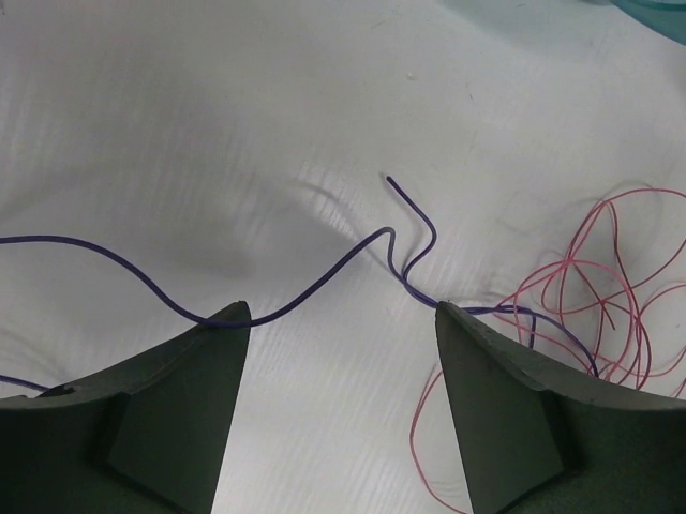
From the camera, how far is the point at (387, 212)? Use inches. The camera is 7.0 inches from the point at (387, 212).
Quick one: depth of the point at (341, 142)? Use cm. Estimated at 16.2 centimetres.
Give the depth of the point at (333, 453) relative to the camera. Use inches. It's 7.9 inches away.
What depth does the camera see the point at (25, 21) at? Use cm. The camera is 12.2 centimetres from the point at (25, 21).
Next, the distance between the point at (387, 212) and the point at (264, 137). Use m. Looks like 0.059 metres.
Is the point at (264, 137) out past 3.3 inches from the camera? yes
